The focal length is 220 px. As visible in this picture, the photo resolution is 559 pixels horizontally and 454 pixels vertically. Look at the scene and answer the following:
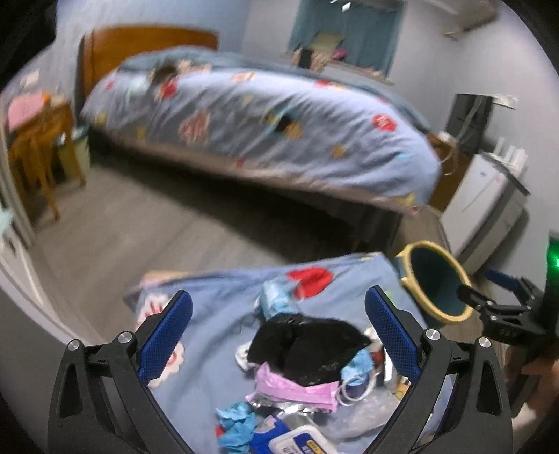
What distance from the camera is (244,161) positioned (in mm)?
681

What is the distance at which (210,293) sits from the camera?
0.323m

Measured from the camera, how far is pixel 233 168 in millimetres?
702

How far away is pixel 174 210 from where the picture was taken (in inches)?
31.73

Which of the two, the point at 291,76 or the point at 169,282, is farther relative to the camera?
the point at 291,76

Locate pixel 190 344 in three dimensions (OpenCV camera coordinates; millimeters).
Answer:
(-128, 162, 258)

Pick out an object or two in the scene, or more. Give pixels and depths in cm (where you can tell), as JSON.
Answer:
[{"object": "wipes pack", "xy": [300, 442]}, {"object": "black plastic bag", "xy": [307, 344], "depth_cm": 23.5}, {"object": "pink mask", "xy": [297, 388], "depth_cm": 22.1}]

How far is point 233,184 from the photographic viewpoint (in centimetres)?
99.9

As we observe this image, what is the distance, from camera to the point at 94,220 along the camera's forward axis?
0.666 m

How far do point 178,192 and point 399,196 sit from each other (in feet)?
2.867

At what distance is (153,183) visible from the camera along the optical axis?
0.914 meters

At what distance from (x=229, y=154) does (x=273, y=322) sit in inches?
23.98

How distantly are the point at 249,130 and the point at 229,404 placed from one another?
712 millimetres

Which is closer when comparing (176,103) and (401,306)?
(401,306)

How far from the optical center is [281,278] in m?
0.370

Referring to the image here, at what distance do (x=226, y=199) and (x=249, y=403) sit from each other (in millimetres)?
806

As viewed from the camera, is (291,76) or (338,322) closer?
(338,322)

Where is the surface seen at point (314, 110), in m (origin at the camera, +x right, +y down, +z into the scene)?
(0.107, -0.366, 0.577)
